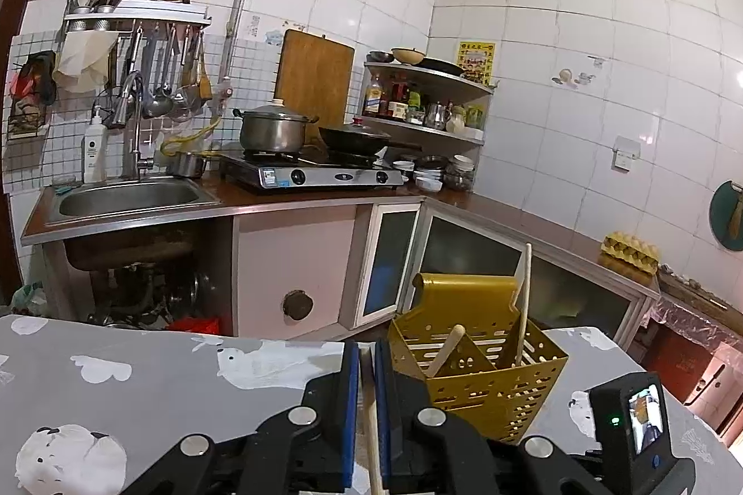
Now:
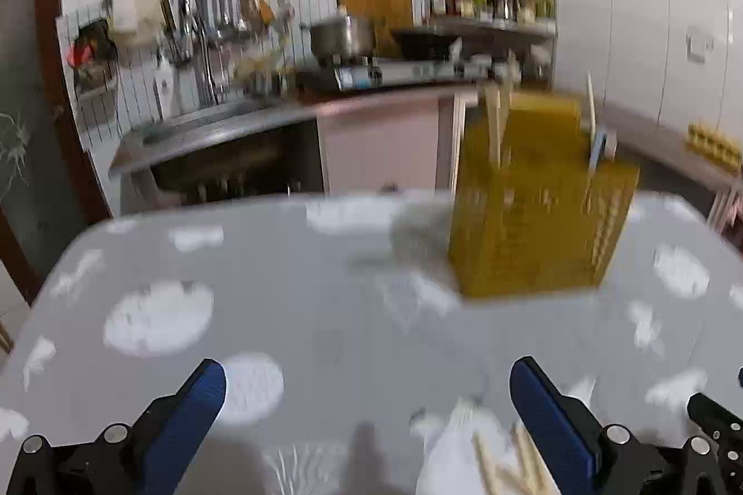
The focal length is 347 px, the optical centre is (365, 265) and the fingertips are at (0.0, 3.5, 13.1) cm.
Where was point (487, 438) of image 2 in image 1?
out of view
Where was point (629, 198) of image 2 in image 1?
[552, 377]
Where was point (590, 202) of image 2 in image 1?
[515, 390]
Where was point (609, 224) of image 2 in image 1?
[529, 401]
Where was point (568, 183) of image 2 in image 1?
[494, 381]
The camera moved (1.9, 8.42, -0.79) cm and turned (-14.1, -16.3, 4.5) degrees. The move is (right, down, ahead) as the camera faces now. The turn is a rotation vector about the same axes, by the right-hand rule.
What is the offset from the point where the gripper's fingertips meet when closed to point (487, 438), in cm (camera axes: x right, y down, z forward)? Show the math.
In image 1: out of view, so can't triangulate
Estimated depth ~ 19.3 cm
Right of the camera ~ 7.9 cm
Down from the camera ~ 11.2 cm
From the fingertips = (right, down, depth) - fingertips = (7.9, 11.2, 19.3) - (0.0, 3.5, 13.1) = (7.9, 7.7, 6.2) cm
Between the fingers? no
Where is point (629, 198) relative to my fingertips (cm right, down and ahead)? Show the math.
In image 1: (552, 377)
Lens distortion: too large to triangulate
Estimated depth ~ 23.3 cm
Right of the camera ~ 23.0 cm
Down from the camera ~ -5.9 cm
From the fingertips = (right, down, depth) - fingertips = (23.0, -5.9, 23.3) - (0.0, 3.5, 13.1) = (23.0, -9.4, 10.2) cm
Between the fingers? no
